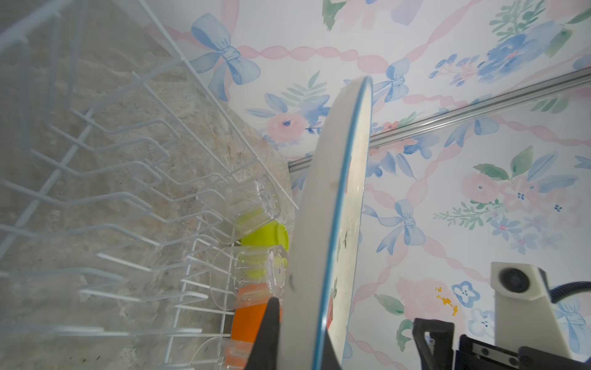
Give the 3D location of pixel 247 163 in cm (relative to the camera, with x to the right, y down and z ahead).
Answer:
(-10.5, -6.1, 50.0)

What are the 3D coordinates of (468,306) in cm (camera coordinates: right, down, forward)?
(50.3, 30.6, 58.2)

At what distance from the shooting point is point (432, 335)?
0.218 m

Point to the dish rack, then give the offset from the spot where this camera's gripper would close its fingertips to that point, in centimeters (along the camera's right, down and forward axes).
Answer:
(128, 144), offset (-18.8, -10.1, 14.5)

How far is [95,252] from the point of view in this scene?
0.192 meters

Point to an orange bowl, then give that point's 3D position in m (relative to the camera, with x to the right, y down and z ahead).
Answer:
[249, 320], at (-0.060, 0.177, 0.301)

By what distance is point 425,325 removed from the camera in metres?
0.197

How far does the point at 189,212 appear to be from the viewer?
0.306 metres

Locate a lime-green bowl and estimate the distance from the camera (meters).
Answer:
[265, 236], 0.365 meters

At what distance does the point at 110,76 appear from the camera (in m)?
0.242

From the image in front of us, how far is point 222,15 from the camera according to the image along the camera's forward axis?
321 millimetres

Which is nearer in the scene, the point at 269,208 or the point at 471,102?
the point at 269,208

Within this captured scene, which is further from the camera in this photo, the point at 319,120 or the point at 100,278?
the point at 319,120

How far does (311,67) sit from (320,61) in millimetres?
21

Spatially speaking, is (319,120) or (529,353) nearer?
(529,353)

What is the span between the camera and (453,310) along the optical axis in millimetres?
593

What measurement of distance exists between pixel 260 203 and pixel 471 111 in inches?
30.17

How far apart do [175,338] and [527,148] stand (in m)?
0.954

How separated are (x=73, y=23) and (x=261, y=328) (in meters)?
0.338

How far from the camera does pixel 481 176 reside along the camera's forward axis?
635 millimetres
